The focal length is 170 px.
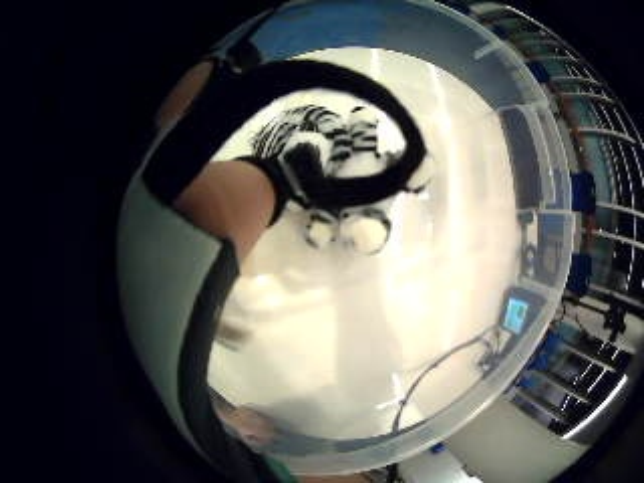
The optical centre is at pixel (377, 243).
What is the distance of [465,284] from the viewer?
0.292 meters

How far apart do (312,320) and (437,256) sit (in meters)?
0.212

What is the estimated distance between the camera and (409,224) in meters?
0.239

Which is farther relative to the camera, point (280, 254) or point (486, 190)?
point (486, 190)

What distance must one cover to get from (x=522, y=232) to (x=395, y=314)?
46.3 centimetres

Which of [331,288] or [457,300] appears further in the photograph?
[457,300]

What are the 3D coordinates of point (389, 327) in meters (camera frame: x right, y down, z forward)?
(0.018, 0.129, 0.234)

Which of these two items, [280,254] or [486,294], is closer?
[280,254]

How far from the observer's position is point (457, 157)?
27.2 centimetres

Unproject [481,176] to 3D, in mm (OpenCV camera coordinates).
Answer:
(233, -151, 300)

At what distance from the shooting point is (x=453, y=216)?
26.9 centimetres

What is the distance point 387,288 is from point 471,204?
9.09 inches

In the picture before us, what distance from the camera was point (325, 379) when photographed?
7.64 inches

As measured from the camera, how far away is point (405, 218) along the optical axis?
23.6cm

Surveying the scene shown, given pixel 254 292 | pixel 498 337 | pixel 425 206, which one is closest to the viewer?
pixel 254 292

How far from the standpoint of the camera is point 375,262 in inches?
8.73

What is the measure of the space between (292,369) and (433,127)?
18.95 inches

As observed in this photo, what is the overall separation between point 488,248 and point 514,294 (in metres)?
0.189

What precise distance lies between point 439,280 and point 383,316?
0.369 ft

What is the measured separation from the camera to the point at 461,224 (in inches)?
10.93

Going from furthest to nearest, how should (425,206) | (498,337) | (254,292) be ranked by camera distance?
(498,337)
(425,206)
(254,292)

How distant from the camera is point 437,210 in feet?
0.838

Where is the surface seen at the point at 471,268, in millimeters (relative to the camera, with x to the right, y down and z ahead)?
(190, 50, 295)
